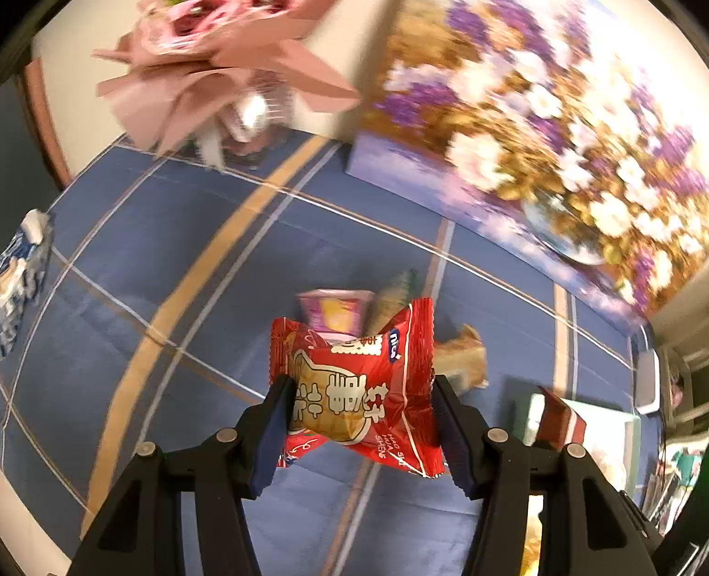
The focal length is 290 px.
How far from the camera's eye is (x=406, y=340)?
0.104 metres

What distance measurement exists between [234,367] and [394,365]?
182 mm

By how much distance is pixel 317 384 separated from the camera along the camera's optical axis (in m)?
0.096

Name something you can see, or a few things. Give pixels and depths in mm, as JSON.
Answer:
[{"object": "bright red packet", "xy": [360, 388], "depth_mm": 95}]

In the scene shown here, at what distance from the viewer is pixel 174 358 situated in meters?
0.219

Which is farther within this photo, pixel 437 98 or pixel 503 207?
pixel 503 207

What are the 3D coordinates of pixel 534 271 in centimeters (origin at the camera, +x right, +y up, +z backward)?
(26.9, 3.0, -36.4)

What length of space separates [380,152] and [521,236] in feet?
0.732

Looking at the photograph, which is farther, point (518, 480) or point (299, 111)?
point (299, 111)

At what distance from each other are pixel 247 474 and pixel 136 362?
236 mm

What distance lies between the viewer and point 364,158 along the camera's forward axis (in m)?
0.355

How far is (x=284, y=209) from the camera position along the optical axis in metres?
0.329

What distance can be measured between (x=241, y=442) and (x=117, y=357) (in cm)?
24.6

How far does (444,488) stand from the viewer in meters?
0.204

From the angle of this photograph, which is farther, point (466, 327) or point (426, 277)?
point (426, 277)

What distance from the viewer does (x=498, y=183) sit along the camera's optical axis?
310 millimetres

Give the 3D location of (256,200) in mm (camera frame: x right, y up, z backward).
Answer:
(-122, 111, -329)

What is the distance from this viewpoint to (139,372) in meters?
0.204
